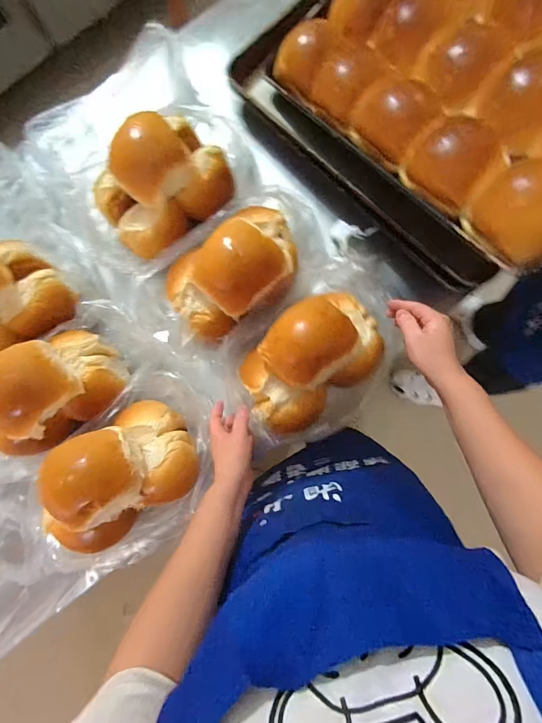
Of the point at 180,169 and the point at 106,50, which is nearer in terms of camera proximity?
the point at 180,169

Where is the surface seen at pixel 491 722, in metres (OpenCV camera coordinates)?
(0.099, 0.162, 0.163)

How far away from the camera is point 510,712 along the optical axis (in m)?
0.164

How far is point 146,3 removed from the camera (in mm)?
1568

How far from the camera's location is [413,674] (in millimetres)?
186

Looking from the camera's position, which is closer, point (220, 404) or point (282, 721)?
point (282, 721)

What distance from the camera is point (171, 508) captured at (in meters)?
0.612

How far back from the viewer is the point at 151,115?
558 mm

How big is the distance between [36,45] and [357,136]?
1.678 meters

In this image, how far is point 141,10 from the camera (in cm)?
157.6

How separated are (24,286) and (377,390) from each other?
112.5 cm

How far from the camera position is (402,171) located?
0.532 metres

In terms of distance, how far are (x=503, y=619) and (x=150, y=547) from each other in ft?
1.780

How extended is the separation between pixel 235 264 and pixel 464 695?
1.531 feet

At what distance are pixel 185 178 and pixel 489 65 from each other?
0.468m

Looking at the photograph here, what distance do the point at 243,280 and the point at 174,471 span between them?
0.978 feet

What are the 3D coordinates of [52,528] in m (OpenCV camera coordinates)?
(-0.326, 0.249, 0.543)

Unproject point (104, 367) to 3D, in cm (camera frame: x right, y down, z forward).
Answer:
(-27.0, 1.0, 58.8)

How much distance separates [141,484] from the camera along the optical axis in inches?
19.96

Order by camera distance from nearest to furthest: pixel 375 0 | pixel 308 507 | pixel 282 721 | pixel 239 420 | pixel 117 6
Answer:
pixel 282 721
pixel 308 507
pixel 239 420
pixel 375 0
pixel 117 6

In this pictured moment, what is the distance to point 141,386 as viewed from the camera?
62.2 cm

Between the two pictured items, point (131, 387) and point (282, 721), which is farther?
point (131, 387)

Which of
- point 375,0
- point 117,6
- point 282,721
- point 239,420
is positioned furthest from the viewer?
point 117,6
